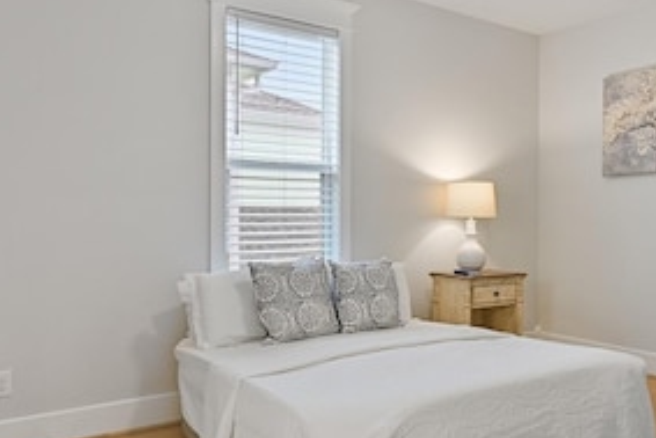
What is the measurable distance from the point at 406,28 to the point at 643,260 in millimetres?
2297

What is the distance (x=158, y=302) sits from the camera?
3.44 metres

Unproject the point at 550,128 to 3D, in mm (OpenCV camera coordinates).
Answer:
(1805, -726, 4843)

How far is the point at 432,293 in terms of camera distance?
14.2ft

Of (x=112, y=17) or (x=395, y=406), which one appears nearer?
(x=395, y=406)

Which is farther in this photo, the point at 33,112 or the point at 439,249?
the point at 439,249

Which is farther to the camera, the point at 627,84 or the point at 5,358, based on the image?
the point at 627,84

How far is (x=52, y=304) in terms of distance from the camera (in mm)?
3194

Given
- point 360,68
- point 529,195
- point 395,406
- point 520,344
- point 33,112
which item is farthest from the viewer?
point 529,195

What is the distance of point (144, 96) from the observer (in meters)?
3.40

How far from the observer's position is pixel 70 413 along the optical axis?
3.21 meters

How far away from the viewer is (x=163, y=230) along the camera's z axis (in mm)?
3453

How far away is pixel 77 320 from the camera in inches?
128

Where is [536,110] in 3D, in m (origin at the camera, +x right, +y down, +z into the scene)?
(1.72, -0.89, 4.93)

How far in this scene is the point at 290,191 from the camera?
3.83 m

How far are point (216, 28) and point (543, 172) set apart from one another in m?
2.78

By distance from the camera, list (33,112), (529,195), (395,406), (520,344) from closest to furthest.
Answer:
(395,406)
(520,344)
(33,112)
(529,195)

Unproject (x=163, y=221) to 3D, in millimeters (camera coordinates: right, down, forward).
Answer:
(-828, 12, 3453)

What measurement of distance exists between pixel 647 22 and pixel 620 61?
0.32 metres

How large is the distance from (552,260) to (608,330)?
71cm

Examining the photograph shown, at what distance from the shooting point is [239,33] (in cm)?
366

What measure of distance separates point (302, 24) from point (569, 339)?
120 inches

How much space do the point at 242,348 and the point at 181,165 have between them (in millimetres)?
1121
